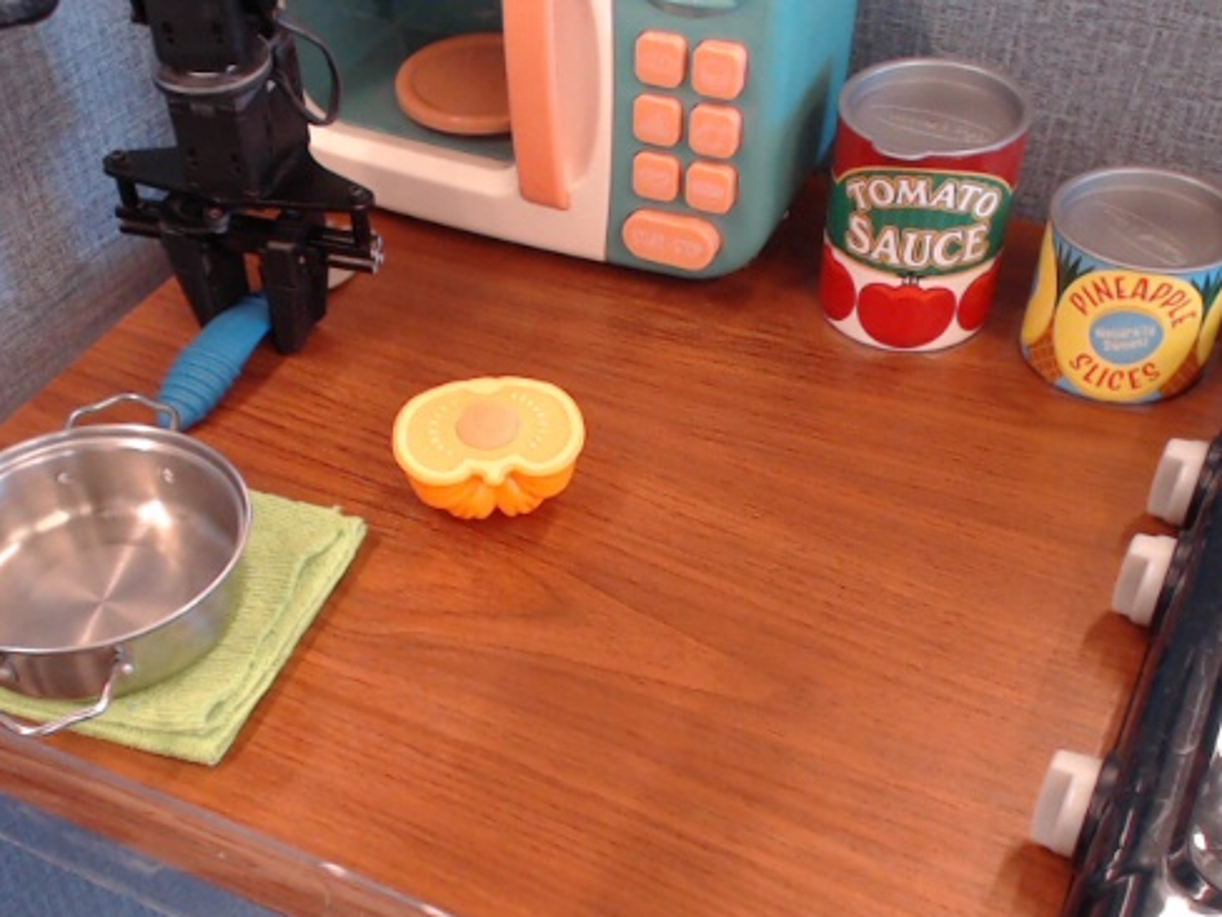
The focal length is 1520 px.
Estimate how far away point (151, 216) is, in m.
0.557
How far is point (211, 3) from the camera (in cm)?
48.1
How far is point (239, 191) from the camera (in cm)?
52.9
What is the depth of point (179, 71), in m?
0.499
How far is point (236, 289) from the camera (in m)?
0.590
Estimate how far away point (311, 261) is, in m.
0.549
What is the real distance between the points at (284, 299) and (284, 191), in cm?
3.9
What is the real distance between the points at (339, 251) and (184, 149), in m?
0.062
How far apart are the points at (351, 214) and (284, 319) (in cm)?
5.5
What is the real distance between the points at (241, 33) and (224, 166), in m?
0.049
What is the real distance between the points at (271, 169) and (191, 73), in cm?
4.5
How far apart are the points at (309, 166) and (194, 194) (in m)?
0.042
